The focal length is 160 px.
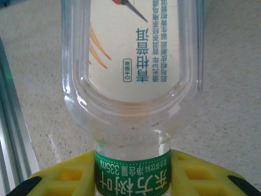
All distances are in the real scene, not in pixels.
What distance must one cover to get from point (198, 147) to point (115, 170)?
0.887 ft

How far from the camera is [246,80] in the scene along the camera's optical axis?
13.53 inches

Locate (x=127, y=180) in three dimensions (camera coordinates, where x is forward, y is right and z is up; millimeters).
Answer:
(63, -1, -32)

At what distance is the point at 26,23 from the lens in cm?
45.2

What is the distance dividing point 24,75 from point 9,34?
0.158 meters

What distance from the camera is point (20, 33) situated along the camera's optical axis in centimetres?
43.7

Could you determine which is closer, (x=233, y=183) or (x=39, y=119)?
(x=233, y=183)

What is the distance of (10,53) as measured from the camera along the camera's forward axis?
41.0 cm

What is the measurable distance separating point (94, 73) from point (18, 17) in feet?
1.851

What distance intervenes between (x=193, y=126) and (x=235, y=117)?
0.086 metres

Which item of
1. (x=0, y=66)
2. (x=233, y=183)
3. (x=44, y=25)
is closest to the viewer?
(x=233, y=183)

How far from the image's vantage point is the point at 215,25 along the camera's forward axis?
412 mm

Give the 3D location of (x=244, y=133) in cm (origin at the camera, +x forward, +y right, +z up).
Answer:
(29.9, 21.5, -6.3)

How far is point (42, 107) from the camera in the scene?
0.342 metres

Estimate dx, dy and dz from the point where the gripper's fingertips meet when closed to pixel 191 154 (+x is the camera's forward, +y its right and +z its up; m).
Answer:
(0.196, 0.108, -0.065)

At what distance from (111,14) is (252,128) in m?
0.352

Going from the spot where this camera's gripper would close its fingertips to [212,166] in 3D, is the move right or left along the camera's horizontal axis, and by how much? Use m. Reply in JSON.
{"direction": "right", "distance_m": 0.035}

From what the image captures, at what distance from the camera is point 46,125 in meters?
0.324

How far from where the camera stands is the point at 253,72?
0.351 m

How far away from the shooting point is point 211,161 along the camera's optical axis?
282mm

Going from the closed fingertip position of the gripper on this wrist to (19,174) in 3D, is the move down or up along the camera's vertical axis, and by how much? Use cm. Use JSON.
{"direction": "down", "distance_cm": 10.2}

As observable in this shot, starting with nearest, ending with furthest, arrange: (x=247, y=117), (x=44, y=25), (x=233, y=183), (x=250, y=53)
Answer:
(x=233, y=183), (x=247, y=117), (x=250, y=53), (x=44, y=25)

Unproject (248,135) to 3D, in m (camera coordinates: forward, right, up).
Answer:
(0.297, 0.221, -0.068)

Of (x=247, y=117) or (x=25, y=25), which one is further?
(x=25, y=25)

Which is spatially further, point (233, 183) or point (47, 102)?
point (47, 102)

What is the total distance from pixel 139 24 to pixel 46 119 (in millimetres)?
332

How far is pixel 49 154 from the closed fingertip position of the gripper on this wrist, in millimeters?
268
